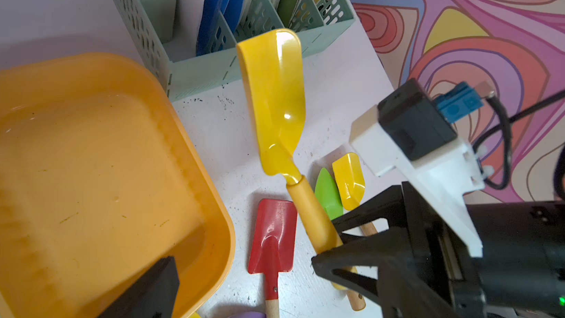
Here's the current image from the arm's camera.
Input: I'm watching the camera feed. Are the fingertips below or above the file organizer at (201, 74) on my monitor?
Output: Below
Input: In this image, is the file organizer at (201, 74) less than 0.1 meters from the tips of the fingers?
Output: No
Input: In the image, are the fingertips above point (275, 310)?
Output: Yes
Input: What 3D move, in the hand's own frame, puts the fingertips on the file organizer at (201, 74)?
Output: Left: 0.087 meters / up: 0.030 meters / forward: 0.217 meters
